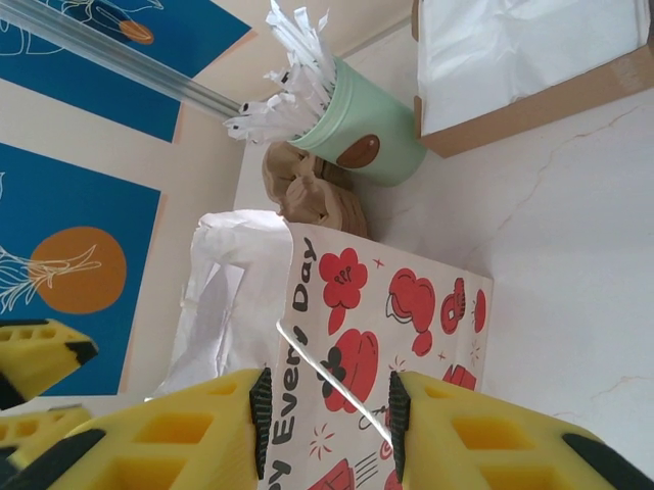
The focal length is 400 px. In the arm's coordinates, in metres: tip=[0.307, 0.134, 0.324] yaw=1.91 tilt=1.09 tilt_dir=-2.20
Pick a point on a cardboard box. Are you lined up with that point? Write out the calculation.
Cardboard box: pixel (627, 76)
Going straight down, the gripper lands at: (640, 393)
Offset right in the picture ≈ 0.050 m (measured in the arm's xy plane; from this camera angle, the point appears left of the landing spot)
Offset up in the picture ≈ 0.239 m
Picture right, in the arm's axes = (cos(yaw), sin(yaw)) = (cos(1.91), sin(1.91)) = (-0.333, 0.943)
Picture up, in the arm's axes = (-sin(yaw), cos(yaw)) = (-0.943, -0.333)
Move = offset right × picture right + offset up × picture up = 0.050 × (-0.333, 0.943) + 0.239 × (-0.943, -0.333) = (-0.242, -0.032) m
Goal = tip + move = (0.307, 0.134) + (-0.242, -0.032) = (0.065, 0.102) m
Length of the move = √((-0.242)² + (-0.032)²) = 0.244 m
Lined up (within 0.02 m)? 0.244 ≥ 0.02, so no
